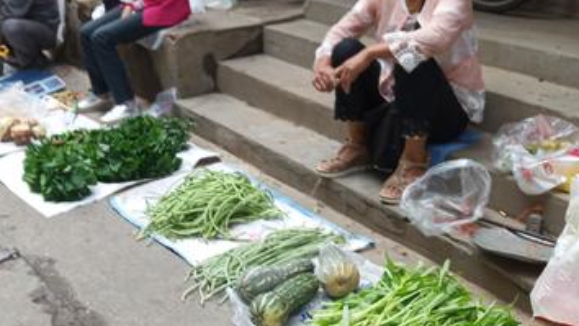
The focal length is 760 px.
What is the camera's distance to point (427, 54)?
11.1 feet

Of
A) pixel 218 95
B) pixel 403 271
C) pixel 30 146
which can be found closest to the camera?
pixel 403 271

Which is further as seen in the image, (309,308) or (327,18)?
(327,18)

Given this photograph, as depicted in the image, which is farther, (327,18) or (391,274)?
(327,18)

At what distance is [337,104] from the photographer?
12.8 ft

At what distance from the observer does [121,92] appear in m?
5.43

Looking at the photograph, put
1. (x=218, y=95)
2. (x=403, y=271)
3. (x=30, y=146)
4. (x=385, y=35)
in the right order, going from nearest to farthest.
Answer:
(x=403, y=271), (x=385, y=35), (x=30, y=146), (x=218, y=95)

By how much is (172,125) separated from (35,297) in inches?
66.2

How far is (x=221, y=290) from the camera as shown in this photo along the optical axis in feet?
10.8

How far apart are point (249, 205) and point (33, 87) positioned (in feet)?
9.98

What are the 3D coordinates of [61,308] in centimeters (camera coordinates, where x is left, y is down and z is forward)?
(98, 63, 321)

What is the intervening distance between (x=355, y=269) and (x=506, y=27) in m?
2.27

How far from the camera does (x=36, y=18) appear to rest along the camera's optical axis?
6.25 m

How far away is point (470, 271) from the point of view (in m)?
3.34

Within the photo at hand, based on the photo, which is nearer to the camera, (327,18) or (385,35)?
(385,35)

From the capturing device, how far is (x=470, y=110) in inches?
147

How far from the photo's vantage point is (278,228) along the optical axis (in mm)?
3742

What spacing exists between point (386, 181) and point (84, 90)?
321 centimetres

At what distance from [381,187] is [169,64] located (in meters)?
2.15

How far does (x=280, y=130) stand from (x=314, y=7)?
136 centimetres

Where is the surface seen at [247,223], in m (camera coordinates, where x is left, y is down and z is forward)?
(0.21, 0.31, 3.84)

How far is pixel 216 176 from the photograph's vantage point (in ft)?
13.4

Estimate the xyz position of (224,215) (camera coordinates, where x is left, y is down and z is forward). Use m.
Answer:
(0.32, 0.26, 3.78)
